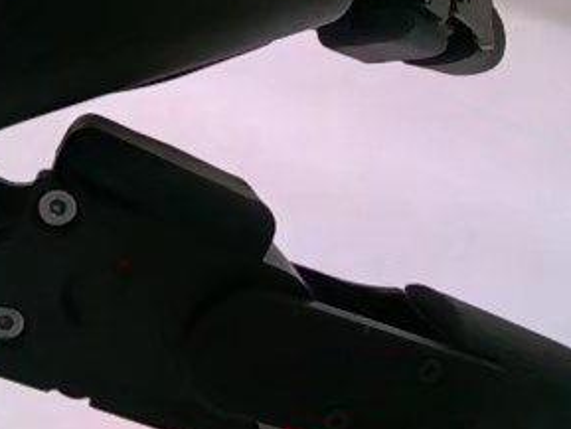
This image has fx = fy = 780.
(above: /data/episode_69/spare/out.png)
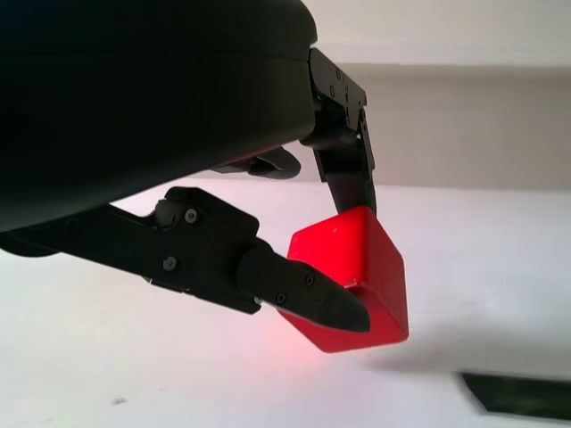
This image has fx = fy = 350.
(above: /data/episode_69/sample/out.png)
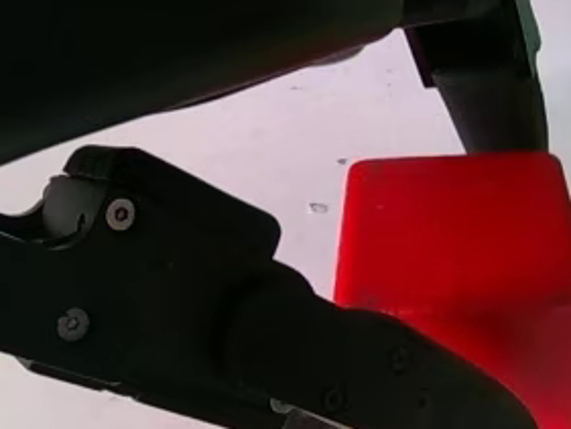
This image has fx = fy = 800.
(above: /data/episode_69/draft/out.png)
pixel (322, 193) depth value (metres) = 0.219
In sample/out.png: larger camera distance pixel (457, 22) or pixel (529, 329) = pixel (457, 22)
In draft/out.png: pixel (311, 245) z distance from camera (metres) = 0.207
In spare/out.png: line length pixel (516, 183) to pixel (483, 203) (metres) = 0.022
